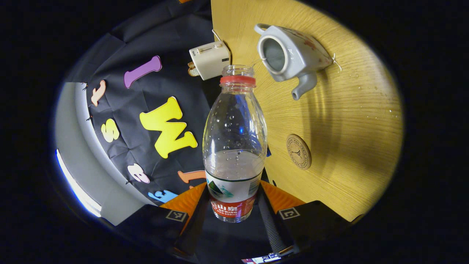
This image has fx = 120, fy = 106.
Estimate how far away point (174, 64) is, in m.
0.491
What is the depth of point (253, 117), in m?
0.088
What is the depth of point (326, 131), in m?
0.144
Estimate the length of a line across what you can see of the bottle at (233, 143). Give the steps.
True size: about 5.3 cm
Opposite edges: (202, 143), (266, 143)
Size in pixels = 266 - 202 = 64 px
